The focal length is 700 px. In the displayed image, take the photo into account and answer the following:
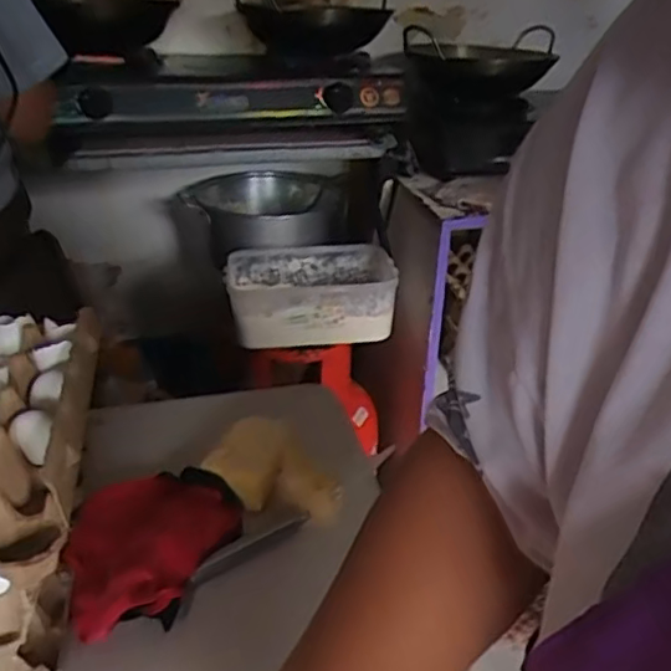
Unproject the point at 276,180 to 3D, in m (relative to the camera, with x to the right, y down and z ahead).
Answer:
(-0.135, -0.354, 1.598)

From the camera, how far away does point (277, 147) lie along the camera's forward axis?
123.4cm

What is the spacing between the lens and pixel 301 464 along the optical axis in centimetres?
62.9

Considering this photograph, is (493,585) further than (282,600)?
No

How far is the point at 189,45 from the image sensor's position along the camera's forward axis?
1.392m

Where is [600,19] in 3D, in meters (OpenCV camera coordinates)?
(0.627, -0.747, 1.650)

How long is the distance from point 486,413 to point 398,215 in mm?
1094

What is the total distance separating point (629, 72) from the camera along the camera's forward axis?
8.29 inches

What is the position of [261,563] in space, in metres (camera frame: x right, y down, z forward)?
(-0.061, 0.189, 0.578)

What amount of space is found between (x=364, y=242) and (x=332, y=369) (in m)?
0.269

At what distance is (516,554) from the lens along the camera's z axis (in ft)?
1.109

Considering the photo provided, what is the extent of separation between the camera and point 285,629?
54.2 cm

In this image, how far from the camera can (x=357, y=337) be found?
1.250 meters

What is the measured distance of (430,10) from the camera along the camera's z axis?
1.576 m

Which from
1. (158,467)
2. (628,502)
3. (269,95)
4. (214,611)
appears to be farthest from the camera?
(269,95)

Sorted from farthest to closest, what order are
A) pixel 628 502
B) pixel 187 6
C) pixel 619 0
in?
1. pixel 619 0
2. pixel 187 6
3. pixel 628 502

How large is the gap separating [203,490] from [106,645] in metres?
0.152

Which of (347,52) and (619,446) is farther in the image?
(347,52)

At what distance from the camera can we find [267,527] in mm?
603

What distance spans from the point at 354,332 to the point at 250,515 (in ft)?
2.162

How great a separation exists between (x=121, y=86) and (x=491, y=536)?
3.724 feet

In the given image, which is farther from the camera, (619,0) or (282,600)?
(619,0)

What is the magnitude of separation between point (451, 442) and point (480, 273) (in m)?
0.100
